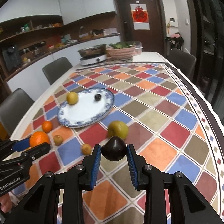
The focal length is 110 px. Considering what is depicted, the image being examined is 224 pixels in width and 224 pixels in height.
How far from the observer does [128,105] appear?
1.128 ft

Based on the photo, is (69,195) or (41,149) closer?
(69,195)

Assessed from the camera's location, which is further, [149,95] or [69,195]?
[149,95]

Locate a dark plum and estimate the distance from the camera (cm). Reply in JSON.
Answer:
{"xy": [114, 150], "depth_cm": 10.5}

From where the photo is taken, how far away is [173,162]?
0.592 feet

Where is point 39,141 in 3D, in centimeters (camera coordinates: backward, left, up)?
(-13.5, 11.4, -4.3)

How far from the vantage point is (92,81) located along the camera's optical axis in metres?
0.552

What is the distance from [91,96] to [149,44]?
89.83 inches

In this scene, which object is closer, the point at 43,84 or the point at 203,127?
the point at 203,127

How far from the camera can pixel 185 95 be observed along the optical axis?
13.53 inches

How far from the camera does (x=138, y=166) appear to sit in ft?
0.240

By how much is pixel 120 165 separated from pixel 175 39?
7.323 ft

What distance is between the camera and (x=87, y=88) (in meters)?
0.494

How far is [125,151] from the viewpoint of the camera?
0.111 metres

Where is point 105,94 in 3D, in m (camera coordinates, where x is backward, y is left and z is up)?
(-0.401, 0.026, 0.067)

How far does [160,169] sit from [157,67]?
61.0 cm

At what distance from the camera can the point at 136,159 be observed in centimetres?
8.2

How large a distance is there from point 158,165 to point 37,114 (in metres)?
0.515
